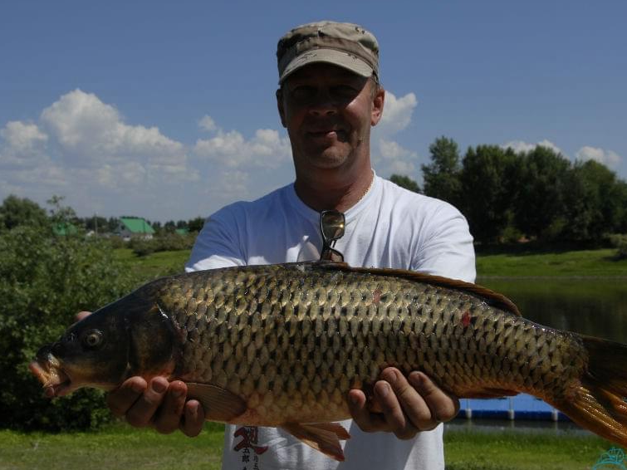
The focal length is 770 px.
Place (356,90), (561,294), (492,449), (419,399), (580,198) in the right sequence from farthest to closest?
(580,198) > (561,294) > (492,449) > (356,90) > (419,399)

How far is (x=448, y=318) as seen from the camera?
257 cm

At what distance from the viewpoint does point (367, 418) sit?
8.27 feet

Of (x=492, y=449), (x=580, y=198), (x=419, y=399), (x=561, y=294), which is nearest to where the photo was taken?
(x=419, y=399)

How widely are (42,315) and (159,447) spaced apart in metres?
4.40

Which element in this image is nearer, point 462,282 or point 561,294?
point 462,282

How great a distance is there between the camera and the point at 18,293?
16.0m

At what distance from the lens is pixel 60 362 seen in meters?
2.73

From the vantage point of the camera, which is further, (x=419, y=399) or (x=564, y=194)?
(x=564, y=194)

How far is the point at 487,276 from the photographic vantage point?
5822 centimetres

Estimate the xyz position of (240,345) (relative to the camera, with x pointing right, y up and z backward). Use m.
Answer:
(-0.24, -0.37, -2.57)

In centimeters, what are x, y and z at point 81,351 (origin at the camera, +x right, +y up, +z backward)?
(-80, -41, -271)

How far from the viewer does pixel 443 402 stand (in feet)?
8.28

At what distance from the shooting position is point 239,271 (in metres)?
2.67

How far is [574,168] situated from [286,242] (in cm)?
7641

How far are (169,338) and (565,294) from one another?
155ft

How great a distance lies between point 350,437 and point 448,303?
587 mm

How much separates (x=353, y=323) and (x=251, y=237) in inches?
25.2

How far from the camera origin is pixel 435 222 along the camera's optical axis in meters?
2.89

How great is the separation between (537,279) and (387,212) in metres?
57.3

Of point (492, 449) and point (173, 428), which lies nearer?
point (173, 428)

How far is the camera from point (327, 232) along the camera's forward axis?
2.88 m

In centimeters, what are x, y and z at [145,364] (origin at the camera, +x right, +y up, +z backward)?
(-57, -44, -264)
